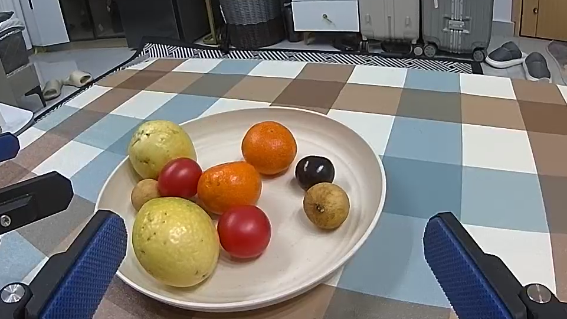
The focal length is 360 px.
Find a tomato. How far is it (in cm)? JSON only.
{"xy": [243, 228], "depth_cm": 20.4}
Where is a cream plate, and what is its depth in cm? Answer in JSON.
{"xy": [302, 255], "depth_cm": 21.2}
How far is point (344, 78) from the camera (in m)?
0.439
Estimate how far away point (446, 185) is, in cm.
25.0
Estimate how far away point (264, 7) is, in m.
2.026
